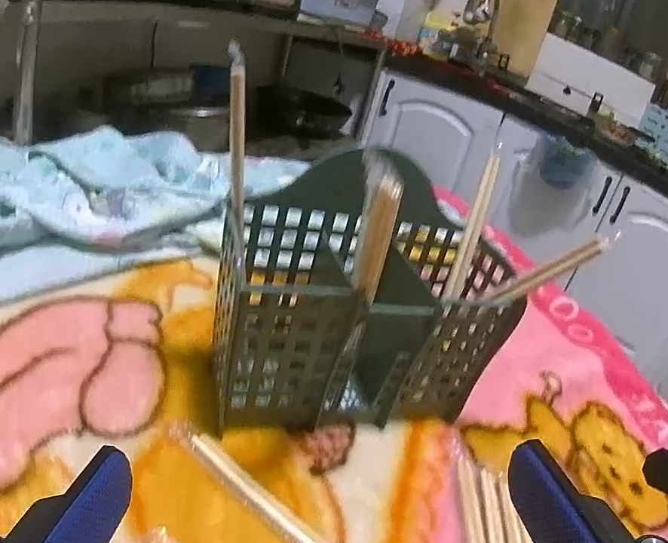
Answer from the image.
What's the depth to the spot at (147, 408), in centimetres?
~25.7 cm.

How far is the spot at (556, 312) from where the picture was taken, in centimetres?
~51.5 cm.

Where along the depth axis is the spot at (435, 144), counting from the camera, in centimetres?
~145.5 cm.

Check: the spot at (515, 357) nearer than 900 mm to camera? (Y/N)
Y.

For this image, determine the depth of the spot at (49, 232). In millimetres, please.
~361 mm.

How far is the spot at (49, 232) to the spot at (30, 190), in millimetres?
~45 mm.

